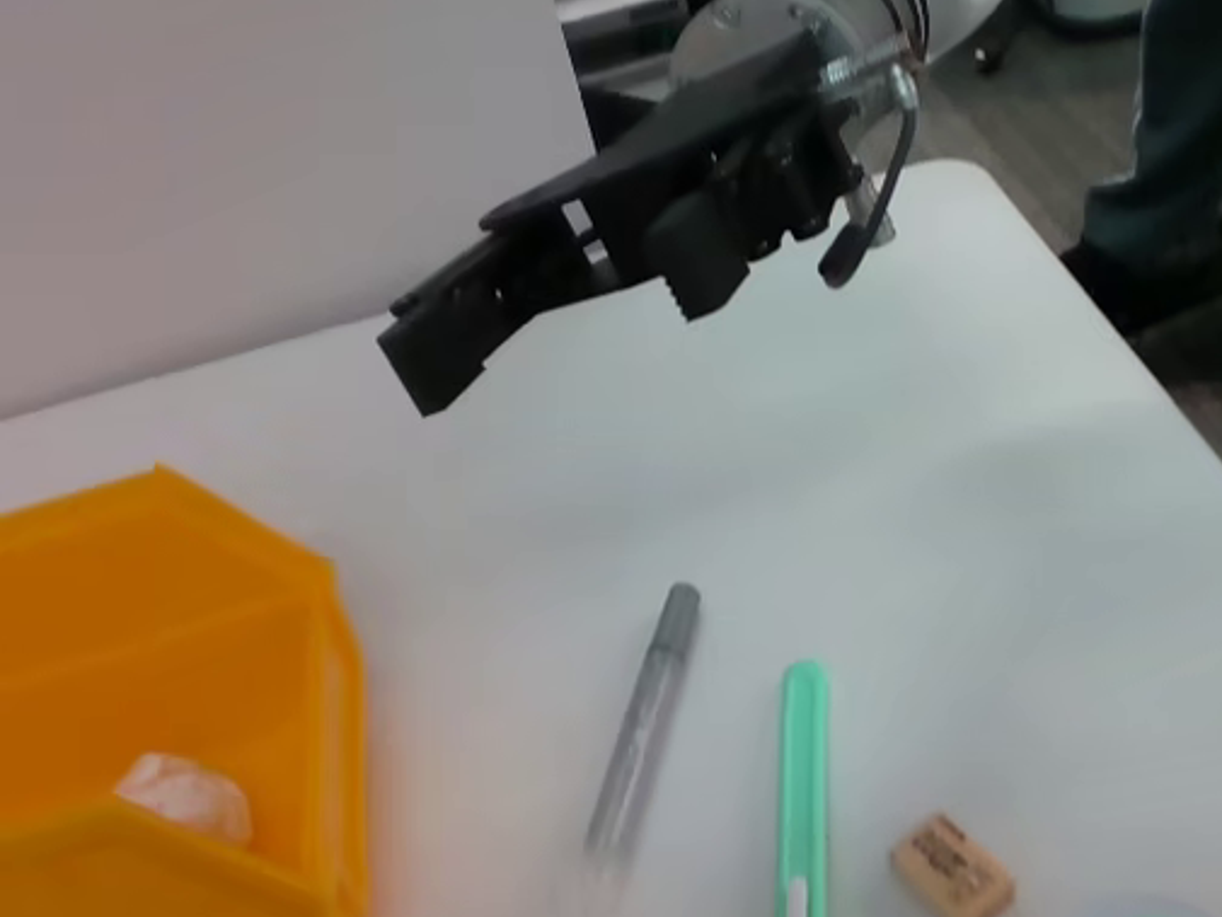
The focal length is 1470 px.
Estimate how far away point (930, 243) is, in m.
0.74
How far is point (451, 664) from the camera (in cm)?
56.4
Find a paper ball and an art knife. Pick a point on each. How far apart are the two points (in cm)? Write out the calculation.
Paper ball: pixel (185, 797), depth ~ 48.2 cm
Art knife: pixel (635, 727), depth ~ 50.6 cm
Offset in the image plane ~ 14.4 cm
Depth offset = 50.6 - 48.2 = 2.4 cm
Total distance = sqrt(offset in the image plane**2 + depth offset**2) = sqrt(14.4**2 + 2.4**2) = 14.6 cm
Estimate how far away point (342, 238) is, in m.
0.77
